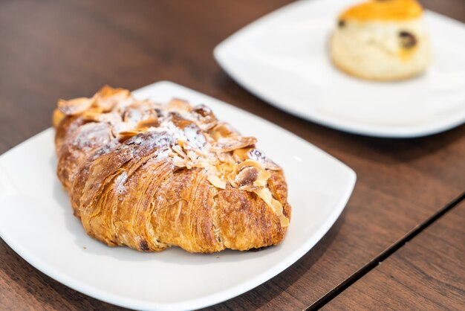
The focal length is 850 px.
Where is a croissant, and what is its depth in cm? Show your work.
Position in the image: (166, 175)
Opposite edges: (55, 138), (289, 218)
Span in the image = √((289 − 55)² + (218 − 138)²) = 247 px
Actual span ≈ 13.3 cm
Depth = focal length × actual span ÷ span in the image = 850 × 13.3 ÷ 247 = 45.8 cm
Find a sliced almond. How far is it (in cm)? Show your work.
Position in the image: (74, 106)
Opposite edges: (58, 108), (91, 103)
Span in the image = √((91 − 58)² + (108 − 103)²) = 33 px
Actual span ≈ 2.0 cm
Depth = focal length × actual span ÷ span in the image = 850 × 2.0 ÷ 33 = 51.5 cm
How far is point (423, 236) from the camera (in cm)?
49.7
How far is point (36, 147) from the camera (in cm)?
52.6
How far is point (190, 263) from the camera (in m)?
0.45
